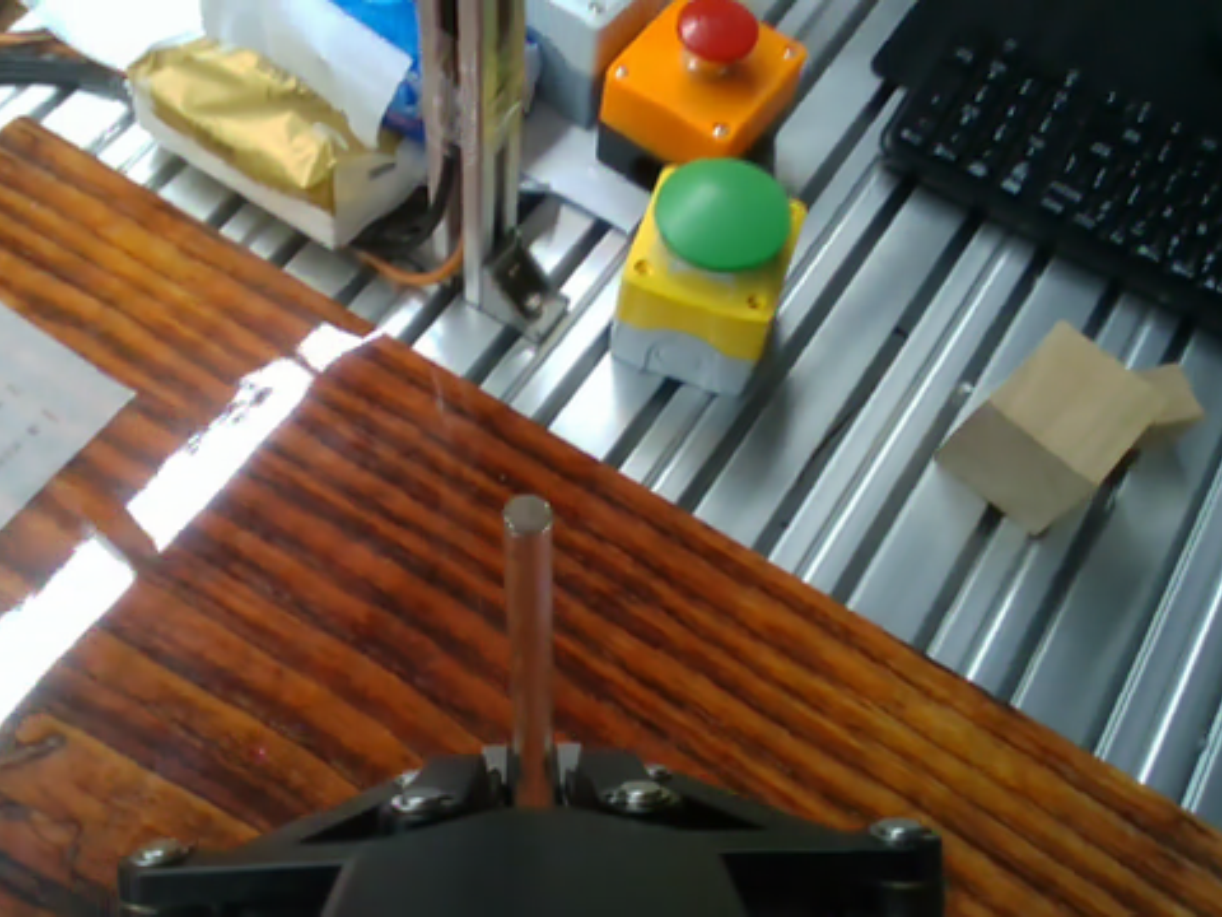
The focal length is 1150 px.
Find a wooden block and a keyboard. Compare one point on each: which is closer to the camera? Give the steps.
Wooden block: at (1067, 419), depth ≈ 49.9 cm
Keyboard: at (1108, 154), depth ≈ 62.0 cm
Comparison: 49.9 < 62.0
Closer to the camera: wooden block
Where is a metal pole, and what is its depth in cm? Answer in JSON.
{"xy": [477, 141], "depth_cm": 47.2}
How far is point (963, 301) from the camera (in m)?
0.59
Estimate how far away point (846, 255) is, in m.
0.60
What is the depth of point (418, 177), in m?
0.56
